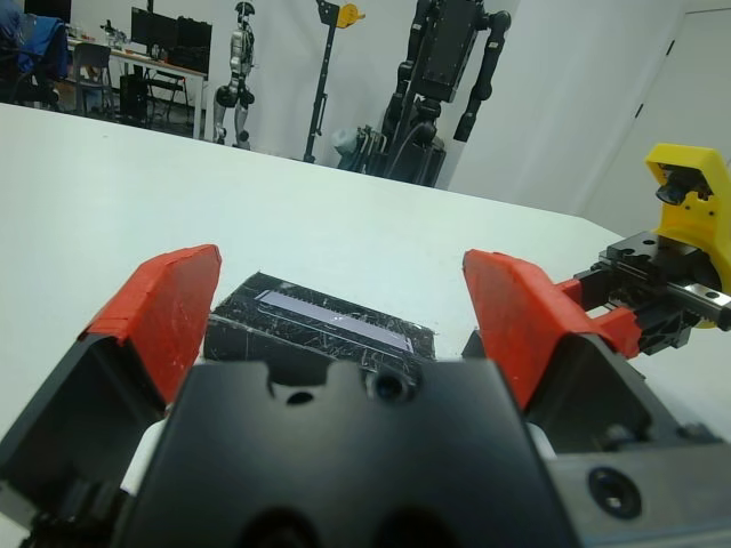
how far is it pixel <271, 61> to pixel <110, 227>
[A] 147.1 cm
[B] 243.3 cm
[B]
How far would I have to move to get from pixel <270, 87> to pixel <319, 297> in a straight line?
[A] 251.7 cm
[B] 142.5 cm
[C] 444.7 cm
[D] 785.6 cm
[A]
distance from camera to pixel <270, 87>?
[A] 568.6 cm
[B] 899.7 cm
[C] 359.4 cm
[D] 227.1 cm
[D]
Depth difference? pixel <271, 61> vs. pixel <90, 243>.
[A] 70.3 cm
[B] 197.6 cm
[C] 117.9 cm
[B]
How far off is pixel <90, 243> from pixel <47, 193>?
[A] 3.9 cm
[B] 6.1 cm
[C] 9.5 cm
[C]
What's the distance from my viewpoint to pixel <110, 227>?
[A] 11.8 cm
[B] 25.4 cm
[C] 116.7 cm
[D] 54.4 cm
[B]
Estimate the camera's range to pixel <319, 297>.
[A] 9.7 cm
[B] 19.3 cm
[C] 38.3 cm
[B]
